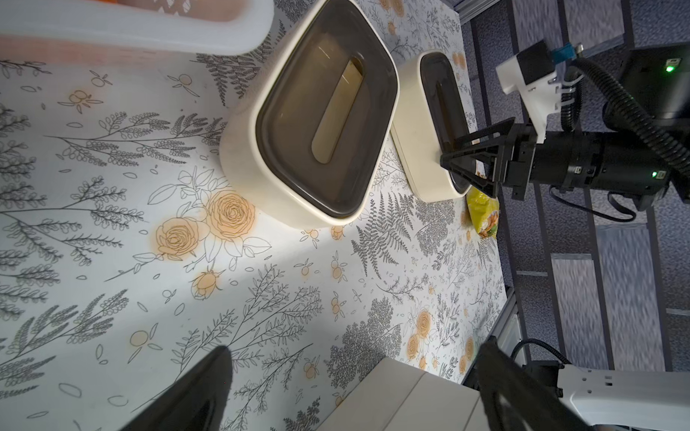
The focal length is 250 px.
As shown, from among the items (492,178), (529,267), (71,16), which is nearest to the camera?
(71,16)

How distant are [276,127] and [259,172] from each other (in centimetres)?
3.2

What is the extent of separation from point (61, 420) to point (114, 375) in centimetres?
2.5

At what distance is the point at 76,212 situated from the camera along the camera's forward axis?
6.11 inches

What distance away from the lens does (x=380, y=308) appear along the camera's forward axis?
1.086ft

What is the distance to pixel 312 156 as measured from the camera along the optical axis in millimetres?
195

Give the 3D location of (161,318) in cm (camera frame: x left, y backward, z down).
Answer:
(12.6, -17.8, 6.6)

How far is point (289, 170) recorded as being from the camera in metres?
0.176

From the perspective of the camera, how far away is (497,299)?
619mm

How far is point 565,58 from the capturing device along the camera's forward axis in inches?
9.52

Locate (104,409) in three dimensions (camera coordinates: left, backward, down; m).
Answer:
(0.144, -0.157, 0.109)

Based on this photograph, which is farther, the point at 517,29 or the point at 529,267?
the point at 529,267

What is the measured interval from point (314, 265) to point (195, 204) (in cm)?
12.3

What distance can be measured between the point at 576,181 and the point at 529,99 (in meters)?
0.096

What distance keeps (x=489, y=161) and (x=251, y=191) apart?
271 mm

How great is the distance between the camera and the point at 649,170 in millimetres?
225

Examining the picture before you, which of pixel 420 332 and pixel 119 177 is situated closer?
pixel 119 177

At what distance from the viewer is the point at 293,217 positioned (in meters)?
0.213

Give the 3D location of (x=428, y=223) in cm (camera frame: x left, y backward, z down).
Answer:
(-14.5, -43.3, 1.2)

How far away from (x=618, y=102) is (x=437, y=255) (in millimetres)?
290

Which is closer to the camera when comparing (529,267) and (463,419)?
(463,419)

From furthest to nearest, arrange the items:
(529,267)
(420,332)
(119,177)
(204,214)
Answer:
(529,267) > (420,332) > (204,214) > (119,177)

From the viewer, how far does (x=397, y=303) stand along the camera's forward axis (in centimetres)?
35.6
